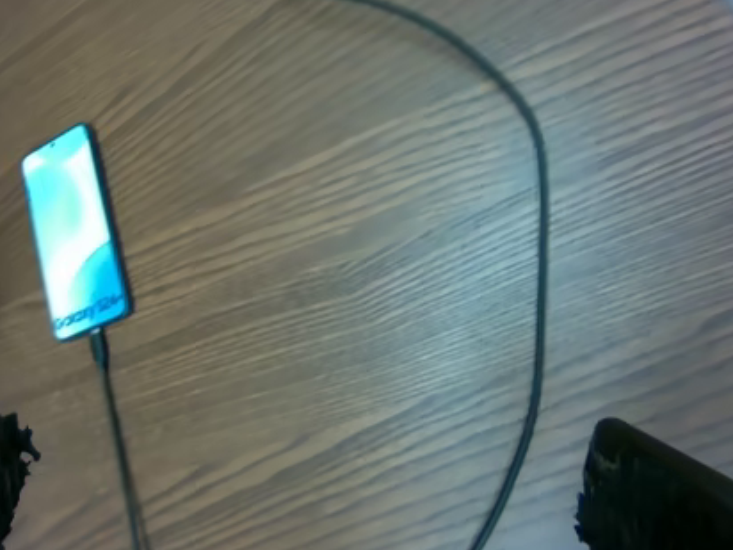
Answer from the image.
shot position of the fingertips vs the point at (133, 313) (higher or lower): lower
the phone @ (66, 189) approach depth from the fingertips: 35.1 cm
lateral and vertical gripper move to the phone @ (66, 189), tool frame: 19.1 cm to the left, 8.4 cm down
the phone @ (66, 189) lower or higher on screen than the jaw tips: higher
